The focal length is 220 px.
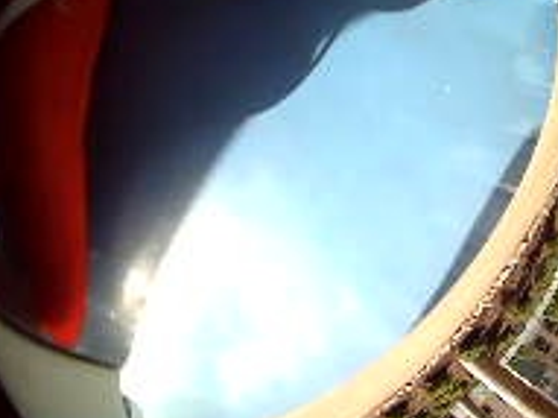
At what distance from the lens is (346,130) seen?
72 millimetres

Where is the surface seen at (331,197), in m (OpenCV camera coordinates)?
(0.020, -0.004, 0.083)

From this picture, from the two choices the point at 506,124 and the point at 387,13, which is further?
the point at 506,124

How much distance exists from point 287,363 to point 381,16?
0.612 feet

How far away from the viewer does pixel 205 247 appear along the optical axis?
82 mm

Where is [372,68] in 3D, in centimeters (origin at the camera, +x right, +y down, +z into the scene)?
(3.0, -5.0, 6.4)

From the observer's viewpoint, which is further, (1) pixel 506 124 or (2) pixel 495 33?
(1) pixel 506 124

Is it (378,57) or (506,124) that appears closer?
(378,57)

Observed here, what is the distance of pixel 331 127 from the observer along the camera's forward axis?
2.80 inches

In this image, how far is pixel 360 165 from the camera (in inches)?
3.15

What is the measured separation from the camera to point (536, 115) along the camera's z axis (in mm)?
100

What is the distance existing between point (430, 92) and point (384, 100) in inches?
1.10

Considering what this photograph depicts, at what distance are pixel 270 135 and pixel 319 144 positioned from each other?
1.7 cm

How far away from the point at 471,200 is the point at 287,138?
0.452 ft

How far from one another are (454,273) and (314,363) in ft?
0.461

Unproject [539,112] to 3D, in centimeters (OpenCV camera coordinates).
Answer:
(24.5, -9.4, 9.9)

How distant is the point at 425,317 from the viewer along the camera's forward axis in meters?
0.168

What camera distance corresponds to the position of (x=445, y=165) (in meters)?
0.092

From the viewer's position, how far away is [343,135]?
0.073 metres

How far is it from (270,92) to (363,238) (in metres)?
0.074

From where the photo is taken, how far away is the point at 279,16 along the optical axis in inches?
2.11
